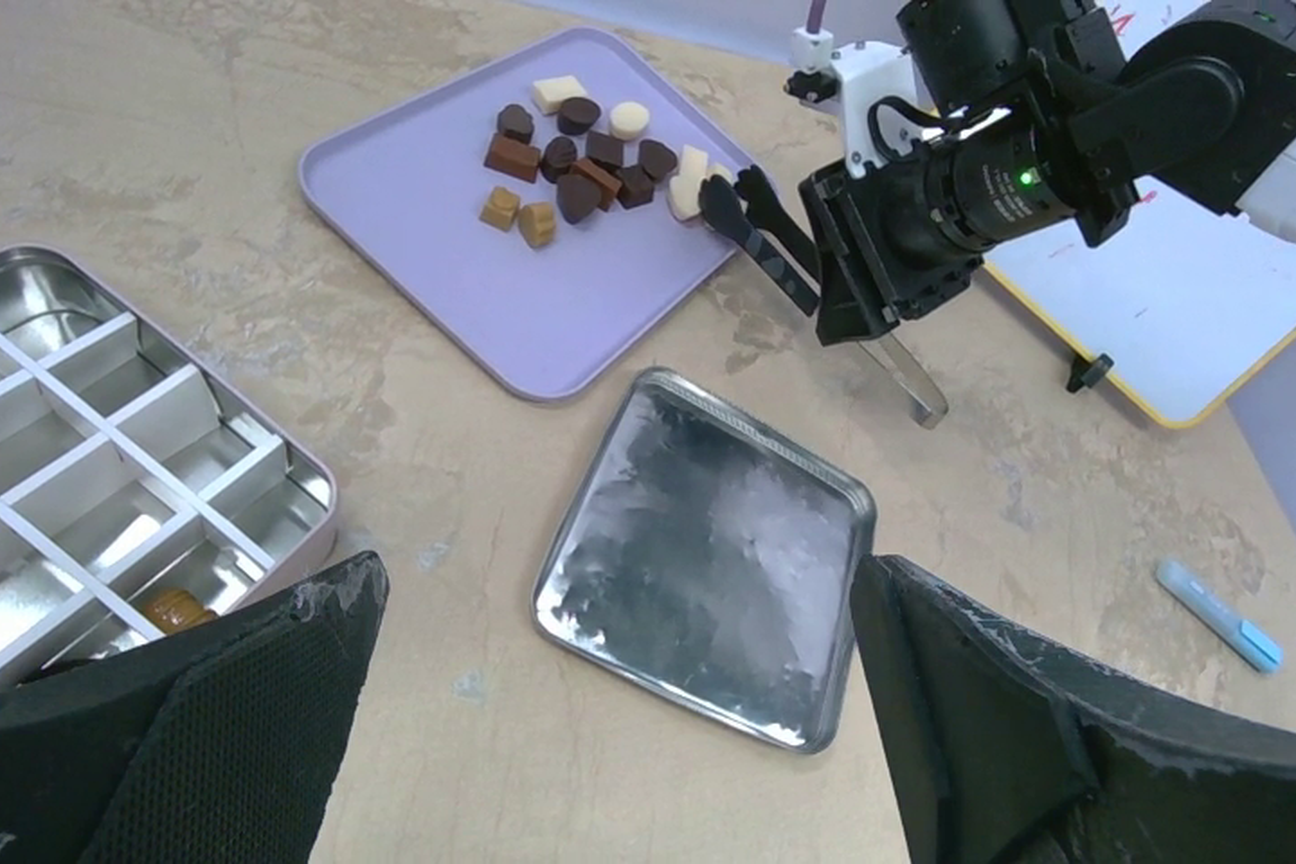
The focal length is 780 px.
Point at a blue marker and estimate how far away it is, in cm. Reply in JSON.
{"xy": [1233, 629], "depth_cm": 60.3}
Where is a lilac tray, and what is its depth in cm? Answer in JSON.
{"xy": [544, 310], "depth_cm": 48.9}
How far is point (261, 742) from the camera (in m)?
0.102
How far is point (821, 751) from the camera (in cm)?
43.5
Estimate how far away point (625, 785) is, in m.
0.385
